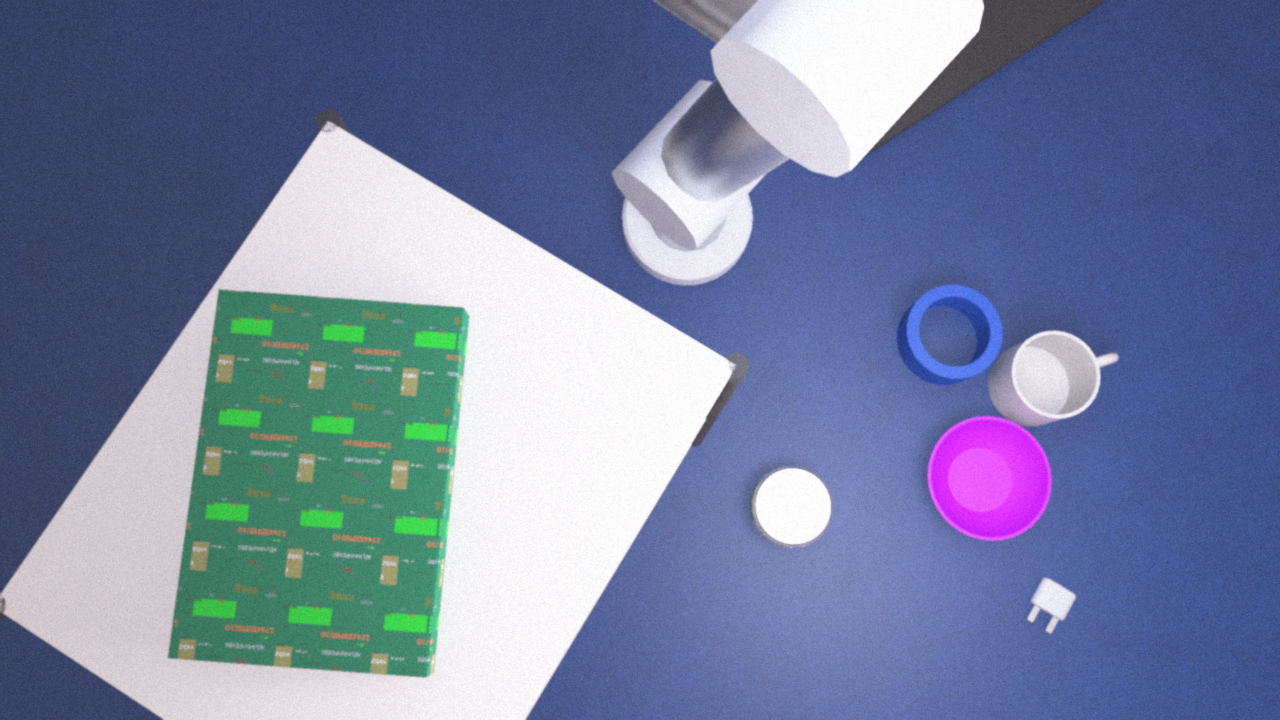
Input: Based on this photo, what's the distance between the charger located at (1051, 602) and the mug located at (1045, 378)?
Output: 240 mm
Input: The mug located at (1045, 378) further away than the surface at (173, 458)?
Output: yes
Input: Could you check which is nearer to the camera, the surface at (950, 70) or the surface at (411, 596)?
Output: the surface at (411, 596)
